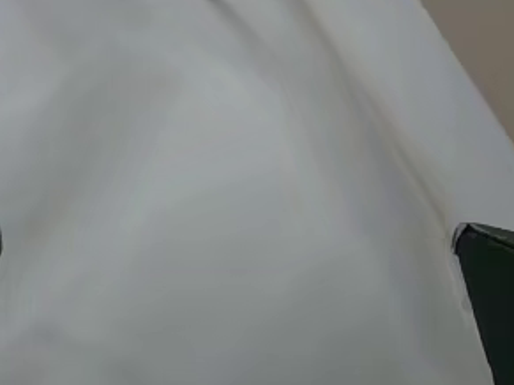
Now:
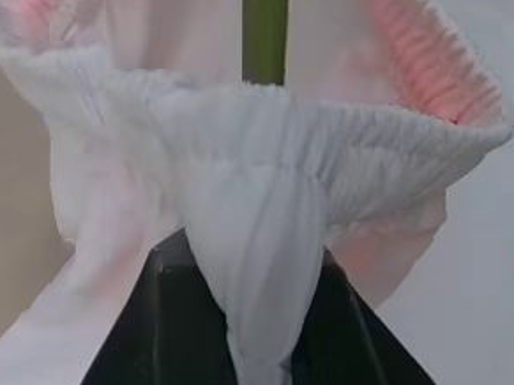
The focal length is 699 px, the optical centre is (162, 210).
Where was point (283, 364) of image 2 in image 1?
moved
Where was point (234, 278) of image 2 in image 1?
moved
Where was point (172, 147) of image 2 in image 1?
moved
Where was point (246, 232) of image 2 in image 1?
moved
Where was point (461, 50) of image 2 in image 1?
moved
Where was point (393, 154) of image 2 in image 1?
moved
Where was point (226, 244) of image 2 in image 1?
moved
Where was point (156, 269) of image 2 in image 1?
on the gripper
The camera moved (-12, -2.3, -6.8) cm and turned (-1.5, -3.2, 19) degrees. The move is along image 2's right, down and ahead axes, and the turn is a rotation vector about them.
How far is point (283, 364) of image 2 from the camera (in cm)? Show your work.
In image 1: it moved, so can't triangulate
Estimated depth: about 6.3 cm
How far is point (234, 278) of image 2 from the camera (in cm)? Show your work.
In image 1: it moved, so can't triangulate
Estimated depth: about 6.5 cm
